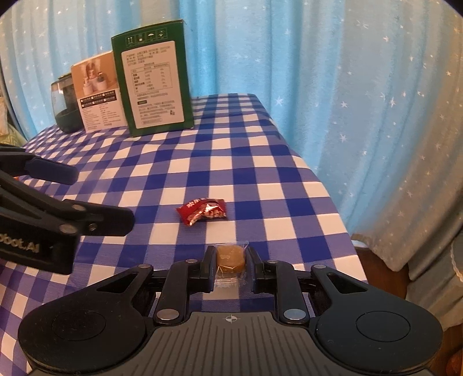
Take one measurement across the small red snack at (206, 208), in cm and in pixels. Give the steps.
Actual size ≈ 4.7 cm
Edges: (180, 215), (225, 204)
Size in pixels = √((225 - 180)² + (215 - 204)²) = 46 px
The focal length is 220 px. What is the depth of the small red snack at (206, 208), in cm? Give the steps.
Distance from the camera = focal length × actual size / size in pixels = 220 × 4.7 / 46 = 22.5 cm
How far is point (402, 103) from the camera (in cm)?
47.8
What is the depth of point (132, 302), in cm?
6.2
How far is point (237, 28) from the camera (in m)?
0.450
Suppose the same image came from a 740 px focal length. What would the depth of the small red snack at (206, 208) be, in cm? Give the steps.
Distance from the camera = focal length × actual size / size in pixels = 740 × 4.7 / 46 = 75.6 cm
